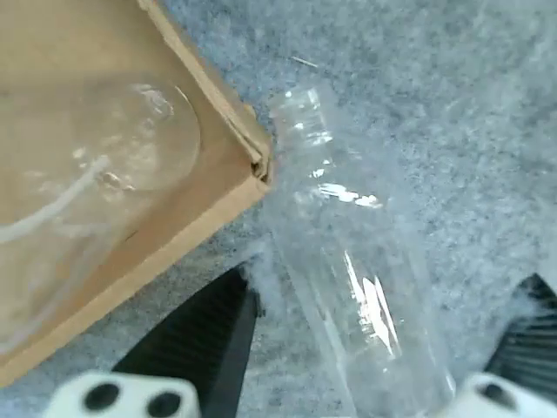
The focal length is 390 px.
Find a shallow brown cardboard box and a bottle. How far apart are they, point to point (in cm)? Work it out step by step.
Shallow brown cardboard box: at (55, 41), depth ≈ 12.4 cm
Bottle: at (359, 278), depth ≈ 14.2 cm
Gap across the image ≈ 12.6 cm
Depth gap = 14.2 - 12.4 = 1.8 cm
Total distance = √(gap across the image² + depth gap²) = √(12.6² + 1.8²) = 12.7 cm
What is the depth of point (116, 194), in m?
0.14
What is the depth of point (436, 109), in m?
0.12
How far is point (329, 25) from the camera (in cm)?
11.8
